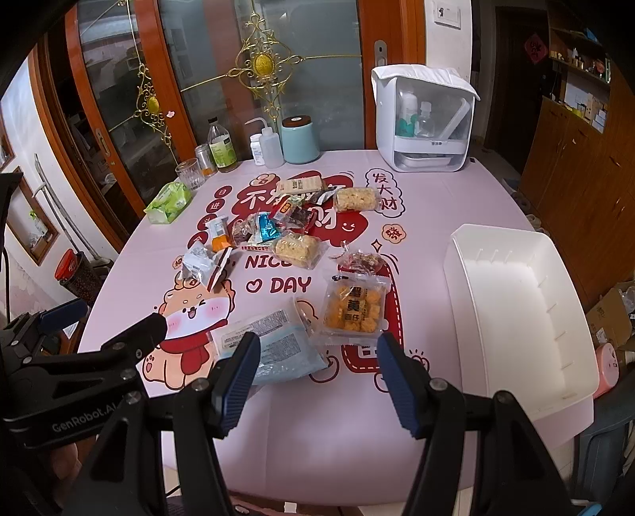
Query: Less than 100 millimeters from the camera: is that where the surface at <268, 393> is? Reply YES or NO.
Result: NO
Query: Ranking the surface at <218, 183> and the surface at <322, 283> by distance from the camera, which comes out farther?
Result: The surface at <218, 183>
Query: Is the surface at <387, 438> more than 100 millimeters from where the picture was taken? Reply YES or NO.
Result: YES
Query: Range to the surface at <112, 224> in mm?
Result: 1016 millimeters
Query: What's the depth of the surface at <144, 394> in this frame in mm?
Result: 69 millimeters
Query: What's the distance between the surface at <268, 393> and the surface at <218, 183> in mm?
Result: 631 millimeters
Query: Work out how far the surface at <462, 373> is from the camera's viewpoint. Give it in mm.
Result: 277 millimeters
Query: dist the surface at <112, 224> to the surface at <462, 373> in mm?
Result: 1639 millimeters
